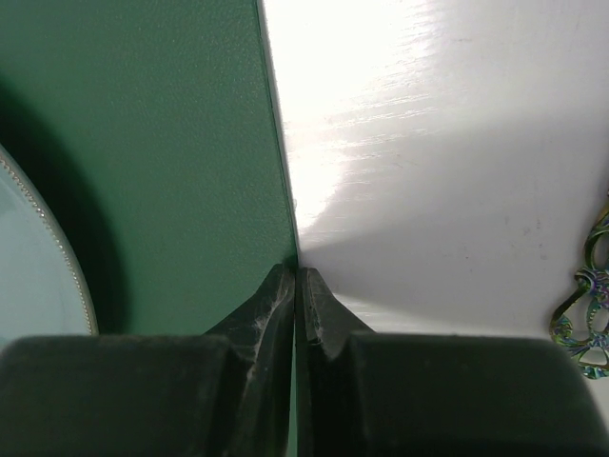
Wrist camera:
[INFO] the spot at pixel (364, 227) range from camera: 133 mm
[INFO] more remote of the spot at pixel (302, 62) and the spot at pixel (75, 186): the spot at pixel (75, 186)
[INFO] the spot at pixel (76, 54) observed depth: 143 mm
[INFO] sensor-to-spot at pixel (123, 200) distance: 168 mm
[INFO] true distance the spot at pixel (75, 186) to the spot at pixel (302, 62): 127 mm
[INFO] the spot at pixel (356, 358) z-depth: 32 mm
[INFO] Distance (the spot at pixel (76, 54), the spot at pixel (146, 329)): 138 mm
